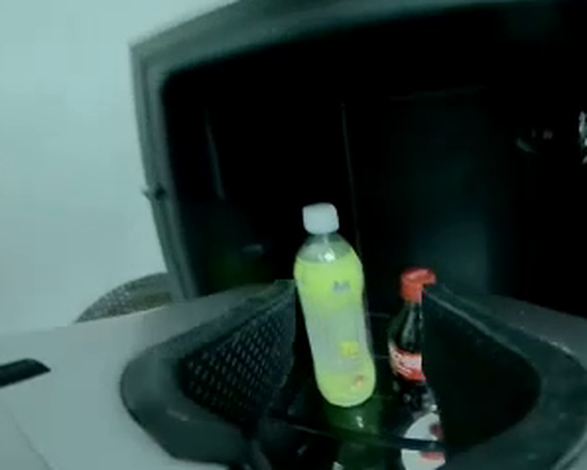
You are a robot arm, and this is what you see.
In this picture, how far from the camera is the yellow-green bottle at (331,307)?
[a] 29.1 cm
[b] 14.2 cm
[a]
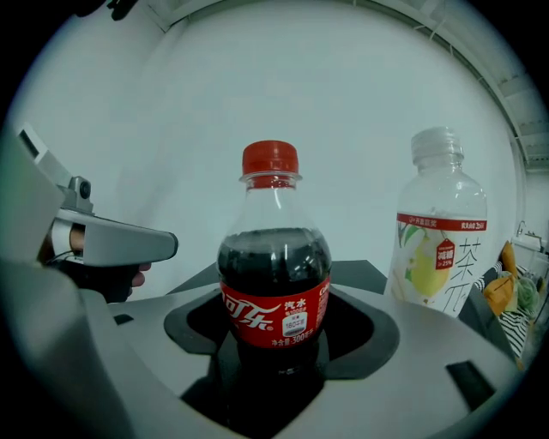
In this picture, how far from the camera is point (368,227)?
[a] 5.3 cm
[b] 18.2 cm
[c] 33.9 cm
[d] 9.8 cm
[c]
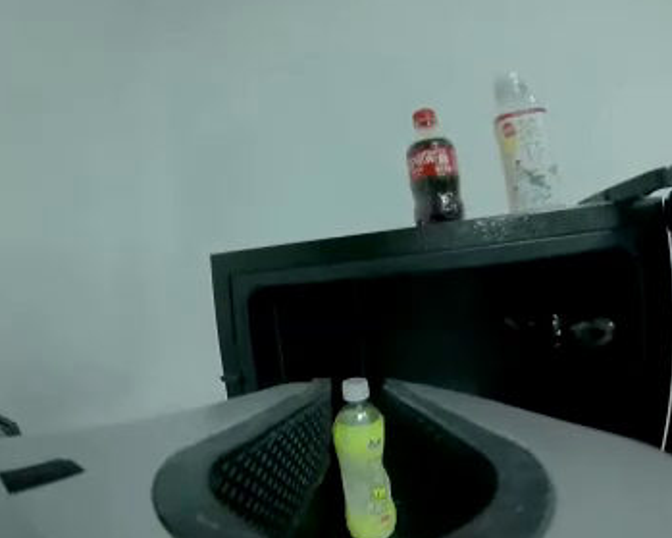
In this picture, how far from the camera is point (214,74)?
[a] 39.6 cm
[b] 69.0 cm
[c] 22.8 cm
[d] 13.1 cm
[b]
